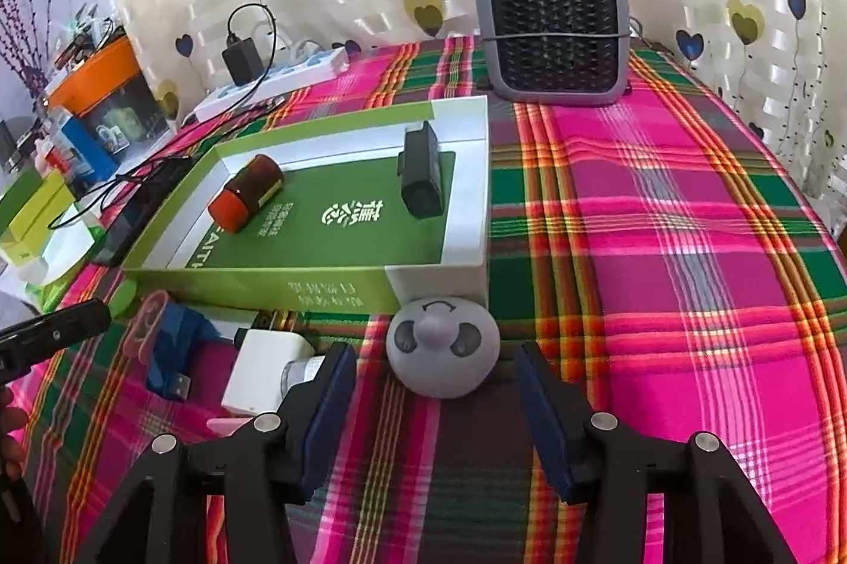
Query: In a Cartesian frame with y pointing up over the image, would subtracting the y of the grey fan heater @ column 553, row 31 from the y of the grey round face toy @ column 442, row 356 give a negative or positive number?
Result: Negative
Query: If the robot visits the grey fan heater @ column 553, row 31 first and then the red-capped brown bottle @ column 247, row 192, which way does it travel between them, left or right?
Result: Left
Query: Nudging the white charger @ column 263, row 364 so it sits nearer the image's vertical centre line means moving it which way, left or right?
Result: Right
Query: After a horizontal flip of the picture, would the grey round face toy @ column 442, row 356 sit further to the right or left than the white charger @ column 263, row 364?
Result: Left
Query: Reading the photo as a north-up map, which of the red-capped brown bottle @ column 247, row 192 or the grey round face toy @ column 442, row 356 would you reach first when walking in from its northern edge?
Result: The red-capped brown bottle
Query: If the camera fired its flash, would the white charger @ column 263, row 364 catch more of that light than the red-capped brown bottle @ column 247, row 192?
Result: Yes
